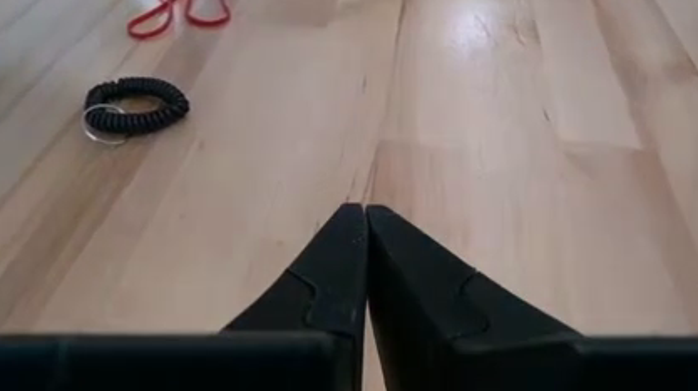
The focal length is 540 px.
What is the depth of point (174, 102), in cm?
28.7
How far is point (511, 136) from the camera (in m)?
0.282
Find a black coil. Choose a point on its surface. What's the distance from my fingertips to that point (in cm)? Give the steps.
Where the fingertips would meet: at (367, 233), depth ≈ 11.0 cm
Black coil: at (124, 124), depth ≈ 27.3 cm
Forward = object depth - fingertip depth = 27.3 - 11.0 = 16.3 cm
Right of the fingertips ≈ -10.7 cm
Down from the fingertips ≈ -2.6 cm
Total distance = √(forward² + right² + down²) = √(16.3² + (-10.7)² + (-2.6)²) = 19.7 cm
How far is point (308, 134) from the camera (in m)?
0.282
